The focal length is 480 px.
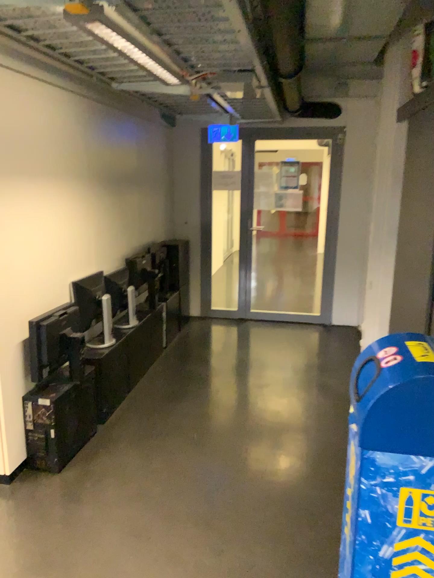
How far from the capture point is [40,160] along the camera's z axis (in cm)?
263

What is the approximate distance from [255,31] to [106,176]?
5.91 ft

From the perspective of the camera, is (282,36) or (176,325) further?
(176,325)

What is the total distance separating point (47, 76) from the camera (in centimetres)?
262

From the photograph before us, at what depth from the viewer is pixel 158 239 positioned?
4.89m

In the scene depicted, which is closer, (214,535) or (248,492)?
(214,535)

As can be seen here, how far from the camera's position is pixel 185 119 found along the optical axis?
4.68 metres

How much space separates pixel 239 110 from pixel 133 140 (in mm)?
920

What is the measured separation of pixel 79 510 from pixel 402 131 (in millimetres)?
3081

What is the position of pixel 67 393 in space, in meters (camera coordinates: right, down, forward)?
(-0.82, 0.61, 2.67)

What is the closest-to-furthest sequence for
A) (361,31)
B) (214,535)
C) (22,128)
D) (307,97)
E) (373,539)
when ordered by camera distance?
1. (373,539)
2. (214,535)
3. (22,128)
4. (361,31)
5. (307,97)

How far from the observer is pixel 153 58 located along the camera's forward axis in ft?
7.07

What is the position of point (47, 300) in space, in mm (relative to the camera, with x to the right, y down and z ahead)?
(-976, 102, 2801)

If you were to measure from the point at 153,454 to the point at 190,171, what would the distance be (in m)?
3.00

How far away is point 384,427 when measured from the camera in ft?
4.32

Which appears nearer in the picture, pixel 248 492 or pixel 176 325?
pixel 248 492

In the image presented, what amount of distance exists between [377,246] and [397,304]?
0.52 meters

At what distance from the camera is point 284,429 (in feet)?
10.2

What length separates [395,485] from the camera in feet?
4.45

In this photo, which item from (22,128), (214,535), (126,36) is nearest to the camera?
(126,36)

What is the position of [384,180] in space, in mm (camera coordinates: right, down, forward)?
(1263, -767, 3633)

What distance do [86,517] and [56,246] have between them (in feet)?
4.85

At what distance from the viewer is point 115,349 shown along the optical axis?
11.2ft
